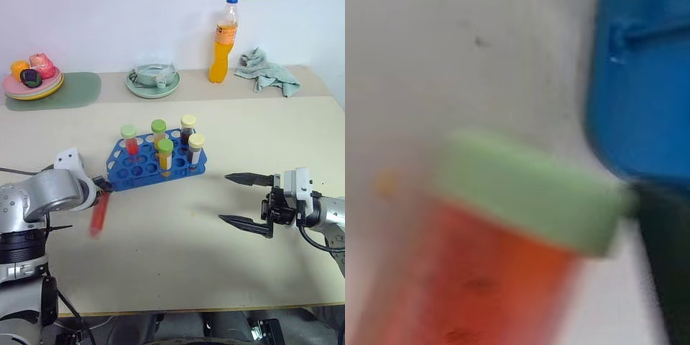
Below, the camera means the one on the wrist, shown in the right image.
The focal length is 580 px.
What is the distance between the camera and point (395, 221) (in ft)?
0.374

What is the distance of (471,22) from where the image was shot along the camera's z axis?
0.382 feet

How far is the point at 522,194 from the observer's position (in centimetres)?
10.3

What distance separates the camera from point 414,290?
11.3cm

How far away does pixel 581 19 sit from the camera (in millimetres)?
126

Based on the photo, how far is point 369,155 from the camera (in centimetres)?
11.1

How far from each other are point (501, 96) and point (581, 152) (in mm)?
22

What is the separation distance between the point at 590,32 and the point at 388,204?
0.057 meters

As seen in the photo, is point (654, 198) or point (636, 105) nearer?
point (654, 198)

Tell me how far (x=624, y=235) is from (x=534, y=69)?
42 mm

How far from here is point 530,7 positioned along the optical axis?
0.398 ft

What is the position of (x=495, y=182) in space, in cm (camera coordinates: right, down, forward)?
(-0.4, 0.2, 10.4)

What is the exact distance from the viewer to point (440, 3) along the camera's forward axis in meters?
0.113

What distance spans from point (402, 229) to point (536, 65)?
0.145 feet

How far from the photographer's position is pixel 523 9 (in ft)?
0.396

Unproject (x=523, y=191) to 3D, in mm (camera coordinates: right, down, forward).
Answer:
(1, 3, 103)

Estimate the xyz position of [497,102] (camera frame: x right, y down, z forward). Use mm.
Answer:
(-4, -15, 120)

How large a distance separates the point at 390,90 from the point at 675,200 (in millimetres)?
56

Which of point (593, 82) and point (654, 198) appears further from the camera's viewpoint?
point (593, 82)
